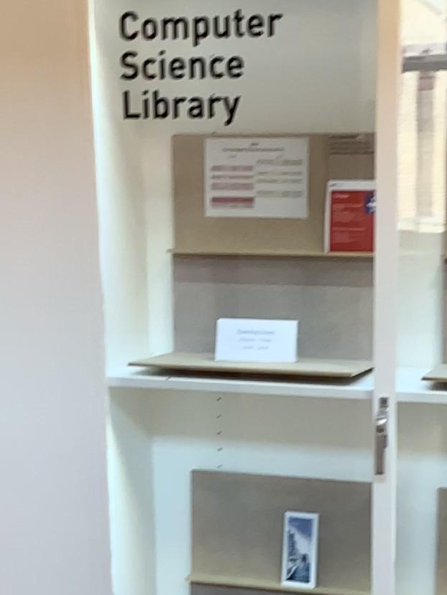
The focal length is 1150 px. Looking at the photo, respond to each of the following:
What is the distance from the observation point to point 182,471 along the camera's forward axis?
3.30m

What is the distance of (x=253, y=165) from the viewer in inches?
124

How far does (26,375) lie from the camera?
10.0 ft

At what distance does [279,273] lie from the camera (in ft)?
10.3

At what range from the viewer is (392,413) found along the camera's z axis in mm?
3074

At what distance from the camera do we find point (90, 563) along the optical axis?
9.95 feet

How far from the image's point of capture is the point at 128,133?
321 cm

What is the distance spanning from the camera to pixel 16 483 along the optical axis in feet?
10.2

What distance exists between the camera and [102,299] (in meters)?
3.00

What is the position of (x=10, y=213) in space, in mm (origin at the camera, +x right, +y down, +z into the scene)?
(-539, -210, 3022)
